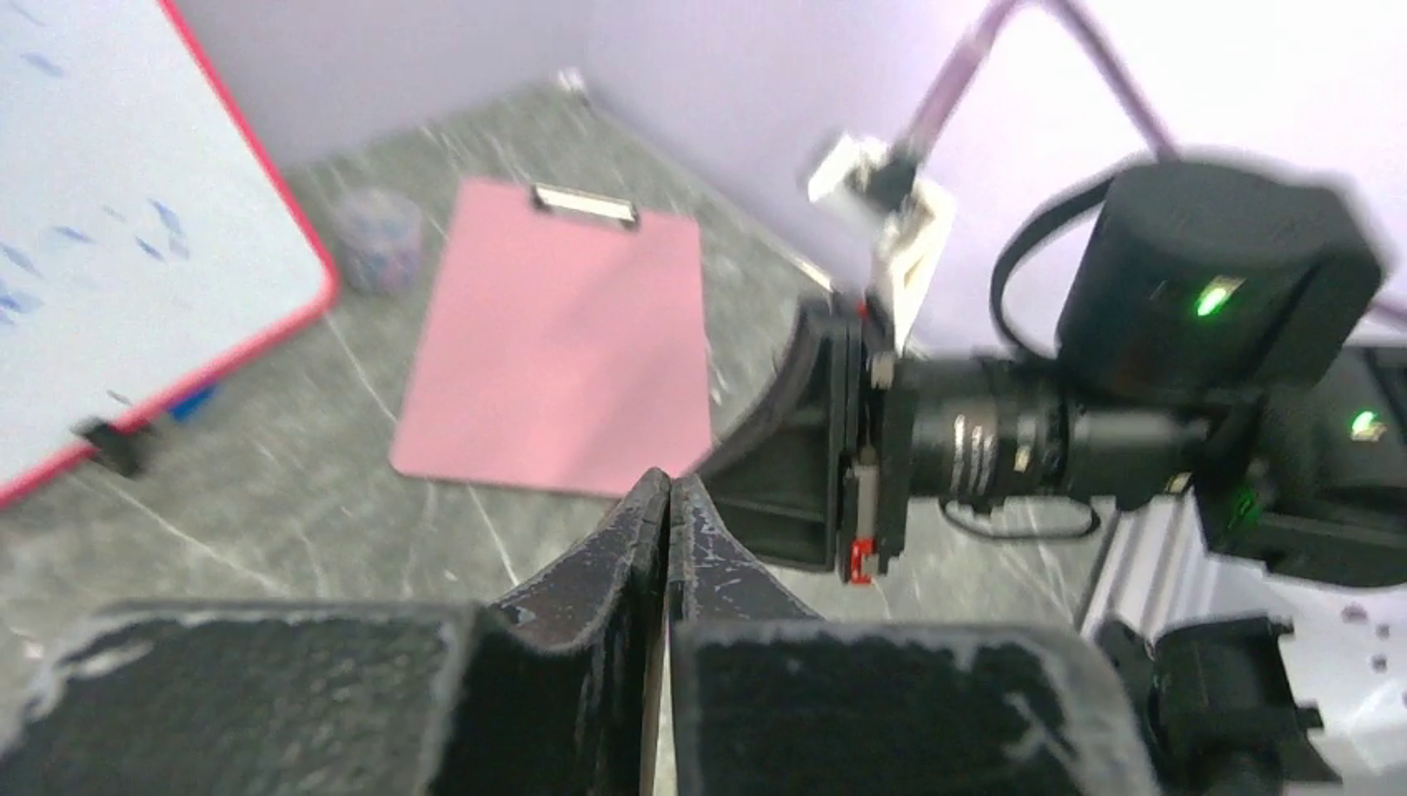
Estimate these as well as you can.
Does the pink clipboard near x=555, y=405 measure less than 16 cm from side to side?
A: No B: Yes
A: No
